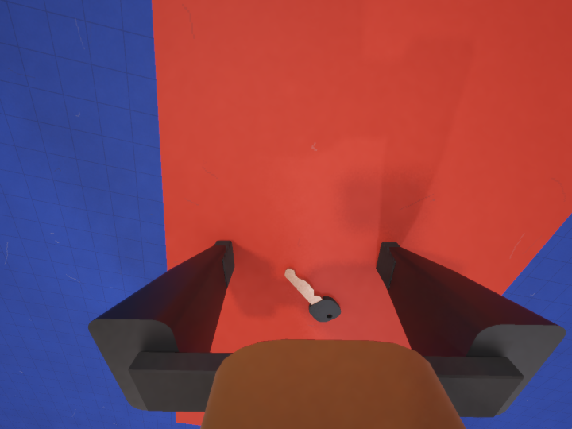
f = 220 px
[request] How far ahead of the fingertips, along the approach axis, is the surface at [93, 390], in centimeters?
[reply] Looks like 0.7 centimeters.
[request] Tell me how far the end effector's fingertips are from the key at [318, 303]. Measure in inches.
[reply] 1.5 inches in a straight line.
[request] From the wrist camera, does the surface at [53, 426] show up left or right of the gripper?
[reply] That's left.
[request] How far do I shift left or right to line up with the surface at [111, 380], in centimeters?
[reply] That's 16.8 centimeters to the left.
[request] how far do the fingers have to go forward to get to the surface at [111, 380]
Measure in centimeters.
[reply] About 0.6 centimeters along the axis.
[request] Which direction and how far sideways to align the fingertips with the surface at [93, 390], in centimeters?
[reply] Best guess: 19.1 centimeters to the left.
